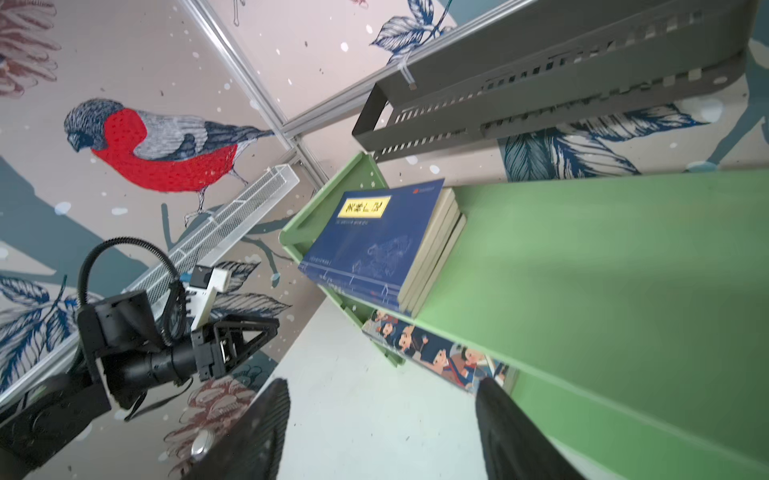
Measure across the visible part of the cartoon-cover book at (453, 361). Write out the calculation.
Actual span: about 23.1 cm
Opposite edges: (368, 320), (511, 389)
Apparent span = sqrt((511 - 368)^2 + (389 - 320)^2) = 159 px
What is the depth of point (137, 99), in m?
0.575
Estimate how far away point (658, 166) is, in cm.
38.9
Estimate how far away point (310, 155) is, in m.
0.822
